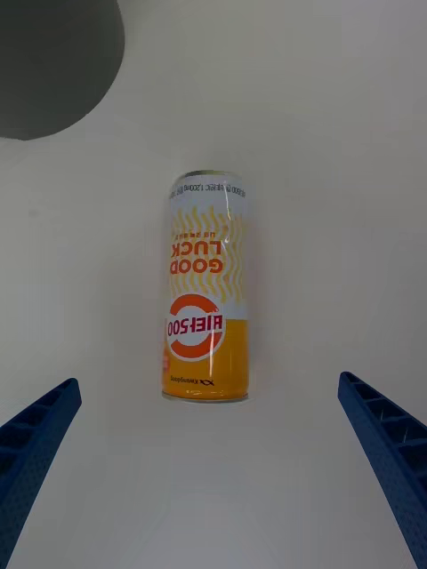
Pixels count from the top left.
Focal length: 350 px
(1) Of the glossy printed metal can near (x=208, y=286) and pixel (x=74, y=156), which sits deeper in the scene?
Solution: Pixel (x=74, y=156) is more distant.
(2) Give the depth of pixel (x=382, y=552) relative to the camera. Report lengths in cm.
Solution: Approximately 20.1cm.
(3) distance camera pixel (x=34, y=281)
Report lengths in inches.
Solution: Estimated at 10.3in.
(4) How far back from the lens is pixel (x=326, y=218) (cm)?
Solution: It's 23.2cm away.
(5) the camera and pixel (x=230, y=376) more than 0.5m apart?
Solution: No.
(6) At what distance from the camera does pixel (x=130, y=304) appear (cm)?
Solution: That's 24.6cm.
